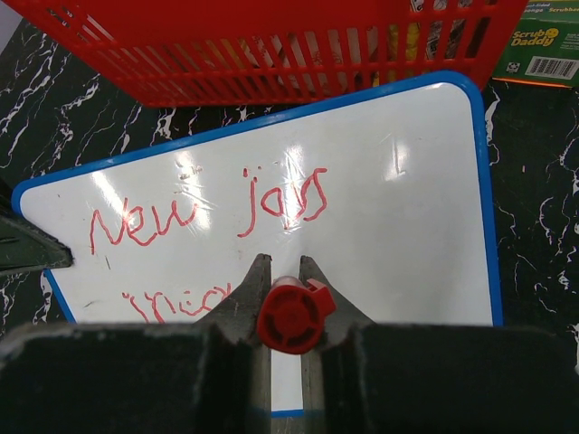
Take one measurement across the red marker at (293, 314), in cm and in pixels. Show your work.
Actual span ≈ 1.4 cm
Edge pixels: (264, 299), (323, 329)
Span in pixels = √((323 − 264)² + (329 − 299)²) = 66 px
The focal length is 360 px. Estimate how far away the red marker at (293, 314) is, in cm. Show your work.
Depth = focal length × actual span / span in pixels = 360 × 1.4 / 66 = 7.6 cm
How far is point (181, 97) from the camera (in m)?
0.402
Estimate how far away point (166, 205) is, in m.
0.225
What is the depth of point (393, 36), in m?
0.264
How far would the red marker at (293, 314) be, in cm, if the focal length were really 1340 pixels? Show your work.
Depth = focal length × actual span / span in pixels = 1340 × 1.4 / 66 = 28.4 cm
